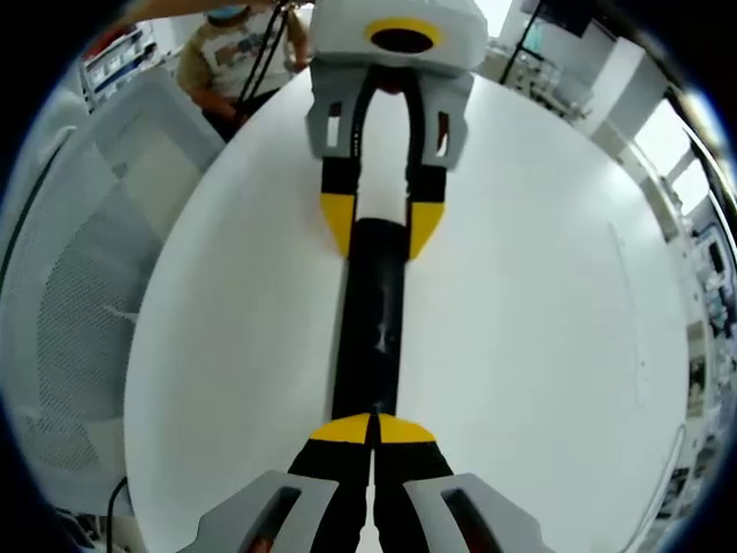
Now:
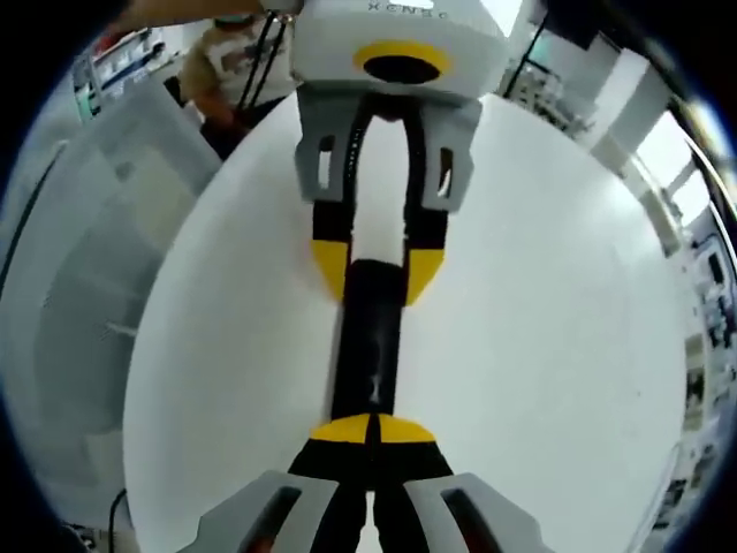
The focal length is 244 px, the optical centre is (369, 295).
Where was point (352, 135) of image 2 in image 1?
[359, 101]
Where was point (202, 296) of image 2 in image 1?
[208, 261]
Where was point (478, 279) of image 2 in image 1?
[478, 241]
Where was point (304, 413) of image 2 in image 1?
[309, 369]
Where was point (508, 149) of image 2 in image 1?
[504, 129]
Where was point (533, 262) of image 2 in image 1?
[532, 229]
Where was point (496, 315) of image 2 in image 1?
[498, 275]
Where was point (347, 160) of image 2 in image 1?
[354, 122]
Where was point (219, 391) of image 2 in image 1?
[222, 352]
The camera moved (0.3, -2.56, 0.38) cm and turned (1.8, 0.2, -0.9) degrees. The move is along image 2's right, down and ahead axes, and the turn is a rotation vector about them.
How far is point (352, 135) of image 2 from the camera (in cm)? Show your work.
In image 1: (359, 101)
Lens distortion: too large to triangulate
Depth by eye ~ 10.2 cm
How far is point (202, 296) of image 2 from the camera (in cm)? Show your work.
In image 1: (208, 261)
Lens distortion: too large to triangulate
Depth by eye ~ 16.3 cm
